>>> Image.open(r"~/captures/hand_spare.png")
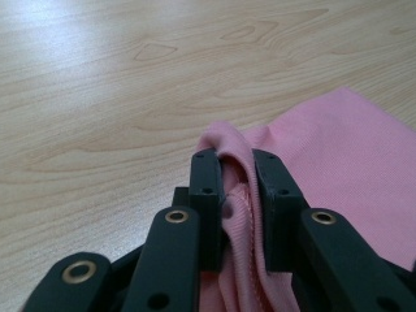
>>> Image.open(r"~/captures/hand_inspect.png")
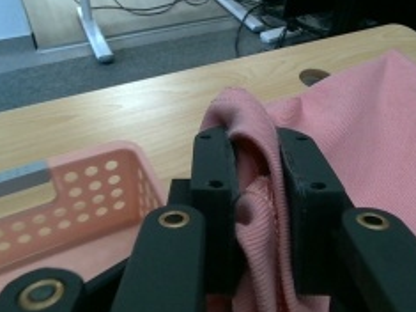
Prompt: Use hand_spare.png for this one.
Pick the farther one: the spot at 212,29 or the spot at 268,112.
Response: The spot at 212,29.

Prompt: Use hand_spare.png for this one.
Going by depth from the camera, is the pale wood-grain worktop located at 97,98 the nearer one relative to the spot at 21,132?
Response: Nope.

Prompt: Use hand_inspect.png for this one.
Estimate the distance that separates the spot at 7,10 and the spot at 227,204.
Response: 172.7 cm.

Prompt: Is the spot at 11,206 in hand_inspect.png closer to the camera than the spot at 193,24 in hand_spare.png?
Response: Nope.

